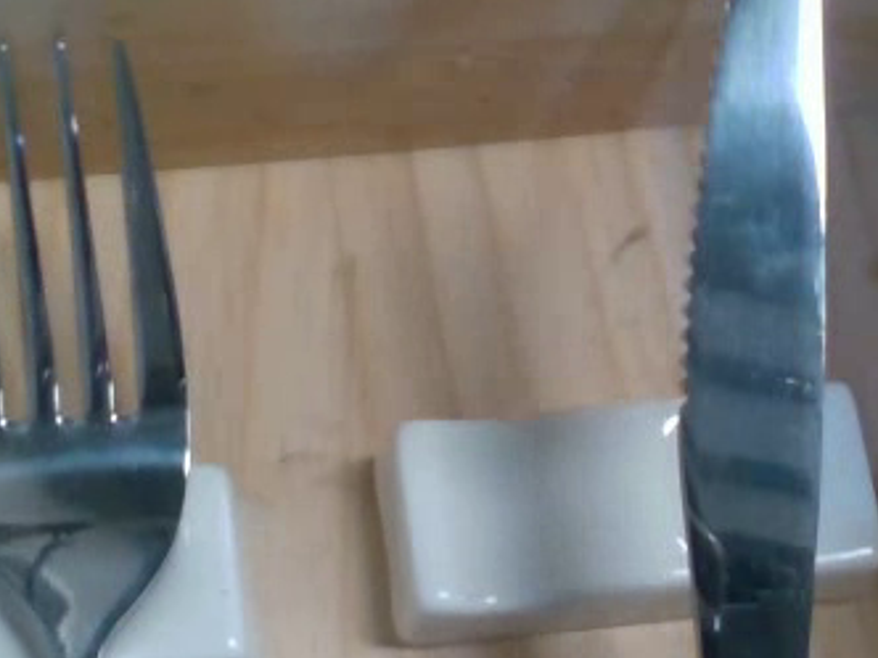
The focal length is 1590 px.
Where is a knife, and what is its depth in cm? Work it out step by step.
Position in the image: (757, 257)
Edge pixels: (685, 364), (822, 368)
Size in the image = sqrt((822 - 685)^2 + (368 - 364)^2) = 137 px
Actual size: about 1.4 cm
Distance = focal length * actual size / size in the image = 1590 * 1.4 / 137 = 16.2 cm
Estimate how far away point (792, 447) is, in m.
0.169
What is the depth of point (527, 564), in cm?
24.2
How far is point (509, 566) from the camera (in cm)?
24.1
